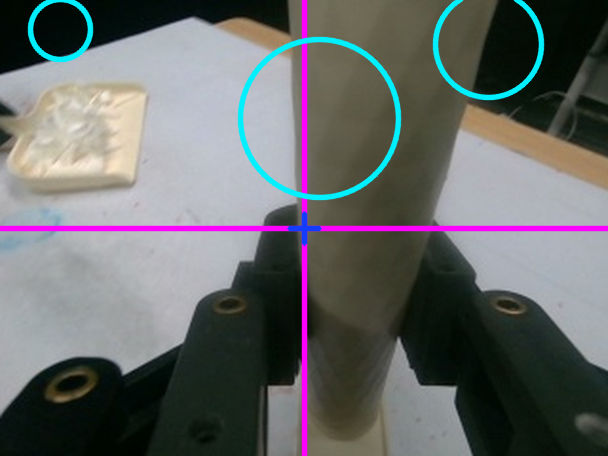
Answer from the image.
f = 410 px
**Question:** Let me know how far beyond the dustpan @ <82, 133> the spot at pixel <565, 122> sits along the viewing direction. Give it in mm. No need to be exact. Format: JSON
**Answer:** {"estimate_mm": 1061}

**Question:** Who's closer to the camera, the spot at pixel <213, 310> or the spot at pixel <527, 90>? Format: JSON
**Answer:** {"estimate": "spot at pixel <213, 310>"}

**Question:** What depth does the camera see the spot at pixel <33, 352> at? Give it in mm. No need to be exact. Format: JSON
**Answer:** {"estimate_mm": 261}

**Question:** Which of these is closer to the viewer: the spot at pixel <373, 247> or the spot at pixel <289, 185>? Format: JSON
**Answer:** {"estimate": "spot at pixel <373, 247>"}

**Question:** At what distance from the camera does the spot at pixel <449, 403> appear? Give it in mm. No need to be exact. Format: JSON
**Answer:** {"estimate_mm": 242}

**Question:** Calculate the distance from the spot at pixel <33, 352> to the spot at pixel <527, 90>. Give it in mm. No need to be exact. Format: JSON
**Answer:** {"estimate_mm": 1870}

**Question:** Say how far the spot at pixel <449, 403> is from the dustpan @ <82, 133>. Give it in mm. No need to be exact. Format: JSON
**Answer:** {"estimate_mm": 396}

